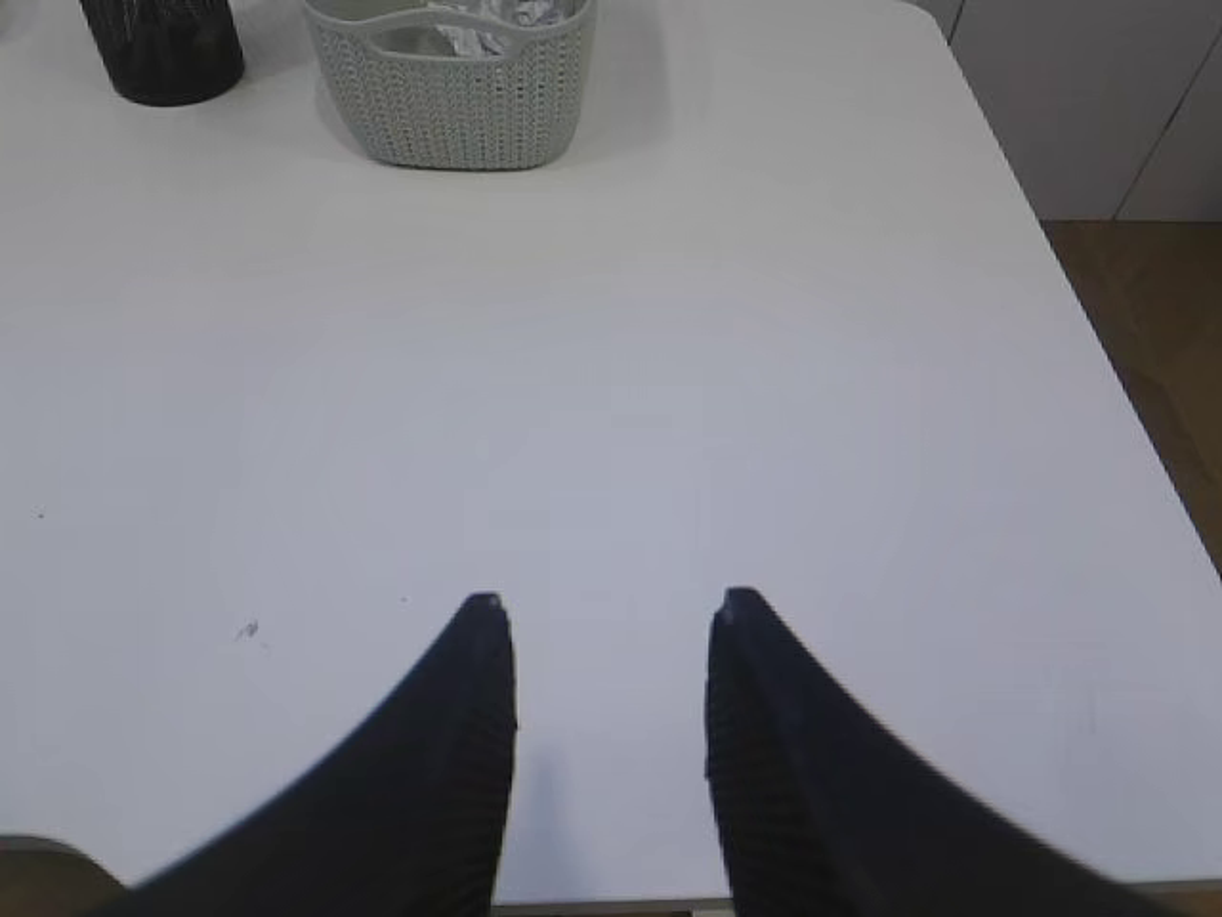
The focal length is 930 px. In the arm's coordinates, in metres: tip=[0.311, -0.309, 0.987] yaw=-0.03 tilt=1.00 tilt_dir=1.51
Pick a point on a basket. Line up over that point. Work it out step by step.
Basket: pixel (455, 86)
Spot straight below the gripper: (563, 871)
Offset right in the image ≈ -0.061 m
Offset up in the image ≈ 0.364 m
Image right, in the arm's axes = (cos(yaw), sin(yaw)) = (cos(-0.03), sin(-0.03)) = (1.000, -0.030)
Image up, in the arm's axes = (-sin(yaw), cos(yaw)) = (0.030, 1.000)
Move = offset right × image right + offset up × image up = -0.061 × (1.000, -0.030) + 0.364 × (0.030, 1.000) = (-0.050, 0.366) m
Target = tip + move = (0.311, -0.309) + (-0.050, 0.366) = (0.261, 0.057) m
Length of the move = √((-0.050)² + 0.366²) = 0.369 m
Lined up already (within 0.02 m)? 0.369 ≥ 0.02, so no
